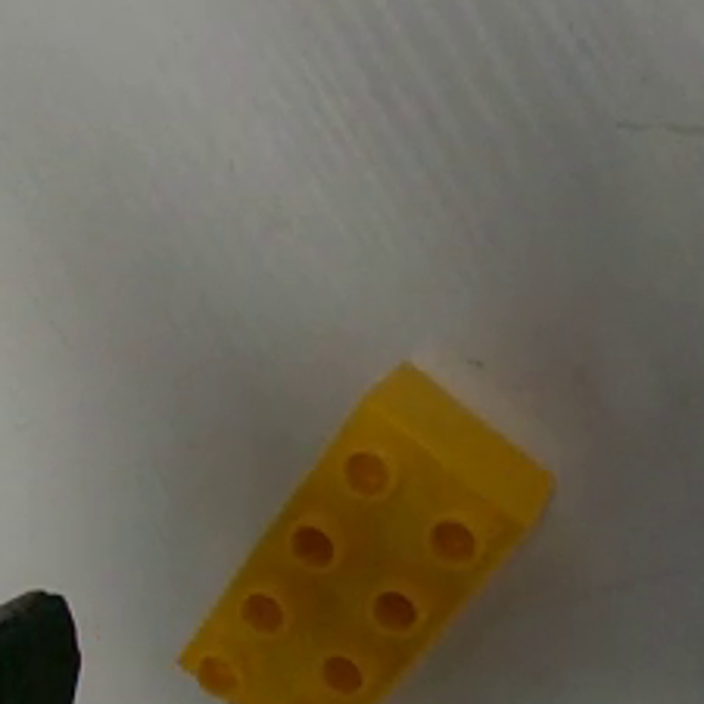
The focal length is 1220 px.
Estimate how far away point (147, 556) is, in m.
0.226
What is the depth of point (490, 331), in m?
0.190
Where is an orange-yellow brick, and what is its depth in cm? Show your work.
Position in the image: (418, 499)
Endpoints: (285, 508), (442, 631)
Span in pixels = √((442 - 285)² + (631 - 508)²) = 199 px
Actual span ≈ 3.1 cm
Depth = focal length × actual span / span in pixels = 1220 × 3.1 / 199 = 19.0 cm
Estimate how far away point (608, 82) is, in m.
0.170
